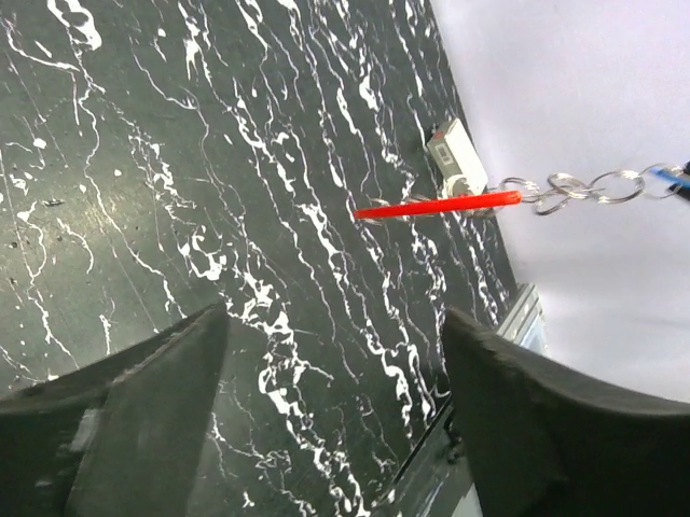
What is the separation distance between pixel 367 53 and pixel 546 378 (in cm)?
52.7

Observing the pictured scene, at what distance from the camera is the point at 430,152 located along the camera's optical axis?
0.607 meters

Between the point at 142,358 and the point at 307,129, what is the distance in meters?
0.383

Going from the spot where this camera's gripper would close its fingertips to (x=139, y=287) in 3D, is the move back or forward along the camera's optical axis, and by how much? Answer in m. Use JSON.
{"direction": "forward", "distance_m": 0.160}

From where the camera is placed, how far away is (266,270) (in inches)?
15.33

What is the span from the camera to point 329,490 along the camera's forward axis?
1.370 ft

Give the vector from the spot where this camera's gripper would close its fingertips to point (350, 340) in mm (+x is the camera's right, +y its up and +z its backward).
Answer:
(17, -67, -309)

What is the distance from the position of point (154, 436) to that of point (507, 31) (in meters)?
0.745

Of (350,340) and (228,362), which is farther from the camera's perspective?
(350,340)

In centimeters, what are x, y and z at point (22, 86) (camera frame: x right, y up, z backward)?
(-20.3, 11.2, -26.8)

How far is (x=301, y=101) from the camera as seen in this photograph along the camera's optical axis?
0.440 metres

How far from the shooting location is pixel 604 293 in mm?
741

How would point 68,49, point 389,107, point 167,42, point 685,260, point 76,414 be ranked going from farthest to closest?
point 685,260 → point 389,107 → point 167,42 → point 68,49 → point 76,414

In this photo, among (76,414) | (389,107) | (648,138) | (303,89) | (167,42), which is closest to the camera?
(76,414)

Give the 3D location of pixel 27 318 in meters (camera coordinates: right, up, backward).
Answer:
(-0.193, -0.035, -0.259)

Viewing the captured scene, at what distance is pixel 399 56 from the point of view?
57.5cm

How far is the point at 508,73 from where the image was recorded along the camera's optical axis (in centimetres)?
66.9

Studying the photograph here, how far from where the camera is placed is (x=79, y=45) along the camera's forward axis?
0.295m

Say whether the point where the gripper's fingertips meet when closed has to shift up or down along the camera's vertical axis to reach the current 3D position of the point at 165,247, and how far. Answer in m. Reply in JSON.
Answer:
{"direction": "up", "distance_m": 0.030}

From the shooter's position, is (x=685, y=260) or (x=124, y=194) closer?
(x=124, y=194)

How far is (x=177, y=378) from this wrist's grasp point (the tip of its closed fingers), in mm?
62

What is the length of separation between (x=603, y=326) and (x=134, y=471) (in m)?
0.873

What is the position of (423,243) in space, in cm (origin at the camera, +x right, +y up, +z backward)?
(11.6, 2.4, -57.5)

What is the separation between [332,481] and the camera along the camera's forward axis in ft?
1.385

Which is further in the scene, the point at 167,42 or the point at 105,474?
the point at 167,42

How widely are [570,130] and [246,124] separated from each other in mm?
524

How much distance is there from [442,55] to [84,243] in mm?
597
